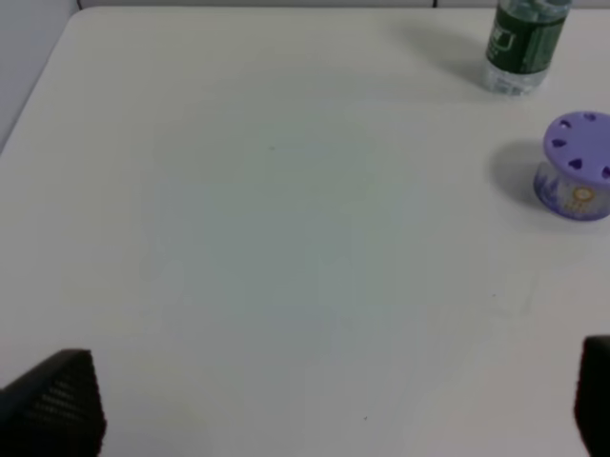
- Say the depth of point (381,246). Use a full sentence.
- From the viewpoint of this photo, point (381,246) is 17.7 in away.
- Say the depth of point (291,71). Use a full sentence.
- From the viewpoint of this photo, point (291,71) is 23.2 in away.
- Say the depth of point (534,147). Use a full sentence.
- From the viewpoint of this photo, point (534,147) is 20.2 in away.
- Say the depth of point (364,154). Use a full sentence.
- From the viewpoint of this photo, point (364,154) is 20.2 in away.
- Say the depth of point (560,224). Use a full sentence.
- From the viewpoint of this photo, point (560,224) is 18.1 in away.
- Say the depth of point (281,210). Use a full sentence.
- From the viewpoint of this photo, point (281,210) is 18.7 in away.
